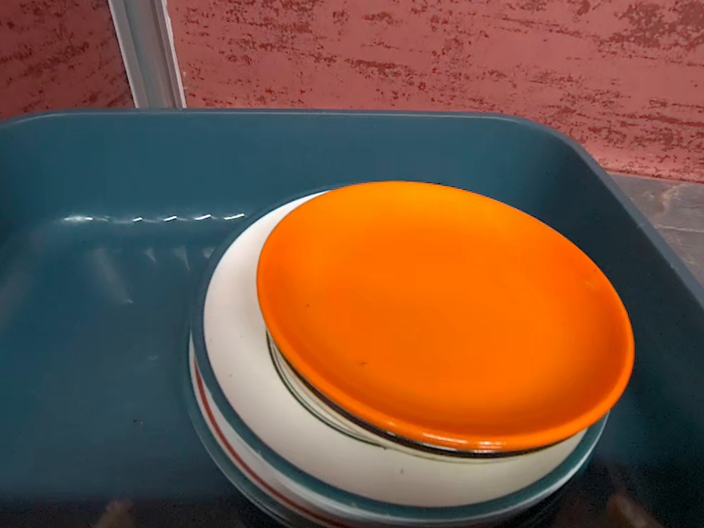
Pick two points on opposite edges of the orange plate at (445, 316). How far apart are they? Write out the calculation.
Physical size ≈ 14.4 cm
Edge pixels: (259, 261), (629, 374)
Size in pixels = √((629 − 259)² + (374 − 261)²) = 387 px
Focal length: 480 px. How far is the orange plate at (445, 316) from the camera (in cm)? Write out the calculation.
Distance from the camera = focal length × physical size ÷ size in pixels = 480 × 14.4 ÷ 387 = 17.9 cm
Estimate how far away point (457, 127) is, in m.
0.303
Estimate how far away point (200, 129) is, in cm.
29.0
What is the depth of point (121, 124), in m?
0.283
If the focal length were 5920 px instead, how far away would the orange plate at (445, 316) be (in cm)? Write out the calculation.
Distance from the camera = focal length × physical size ÷ size in pixels = 5920 × 14.4 ÷ 387 = 220.3 cm
